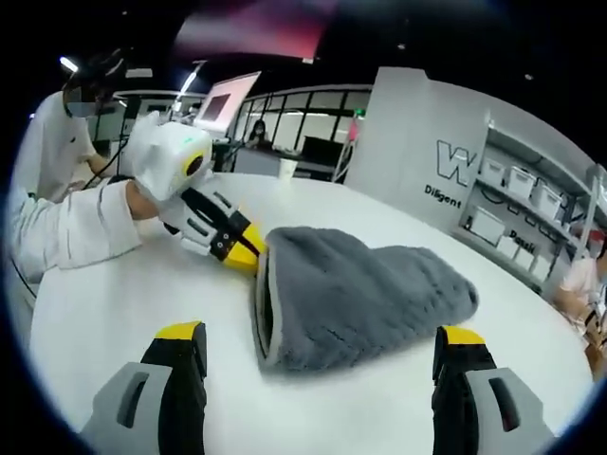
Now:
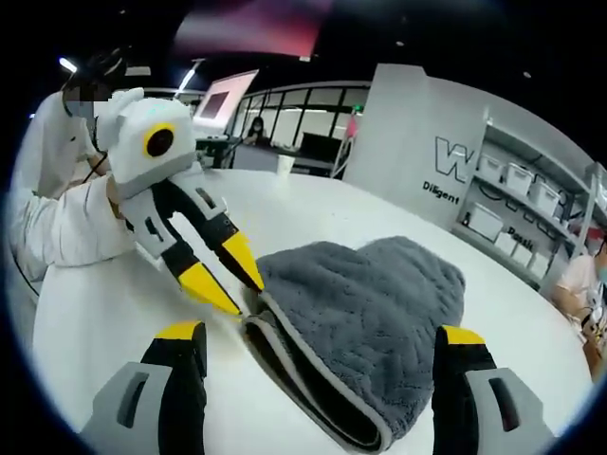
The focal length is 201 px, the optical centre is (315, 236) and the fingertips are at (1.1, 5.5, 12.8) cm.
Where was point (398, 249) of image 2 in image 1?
[403, 255]
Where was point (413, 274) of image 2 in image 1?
[415, 275]
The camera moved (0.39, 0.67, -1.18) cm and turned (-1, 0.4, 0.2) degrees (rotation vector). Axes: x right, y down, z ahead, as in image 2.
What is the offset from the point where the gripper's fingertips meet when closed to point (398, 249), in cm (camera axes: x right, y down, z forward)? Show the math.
In image 1: (403, 255)
Lens distortion: small
Without the rotation = (403, 255) rotated by (1, -0.4, -0.2) degrees = (401, 251)
Disparity in x = 401 - 398 = 3 px, too small to triangulate
Estimated depth ≈ 33.2 cm
Right of the camera ≈ 14.7 cm
Down from the camera ≈ 2.4 cm
Offset = (right, down, depth) - fingertips = (14.7, 2.4, 33.2) - (1.1, 5.5, 12.8) = (13.6, -3.1, 20.4) cm
Between the fingers? no
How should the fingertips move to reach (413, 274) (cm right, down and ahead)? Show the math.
In image 1: (415, 275)
Lens distortion: small
Without the rotation = (415, 275) rotated by (1, -0.4, -0.2) degrees = (413, 271)
Disparity in y = 271 - 274 = -3 px, too small to triangulate
Estimated depth ≈ 26.1 cm
Right of the camera ≈ 14.0 cm
Down from the camera ≈ 5.5 cm
Offset = (right, down, depth) - fingertips = (14.0, 5.5, 26.1) - (1.1, 5.5, 12.8) = (12.9, 0.0, 13.3) cm
Between the fingers? no
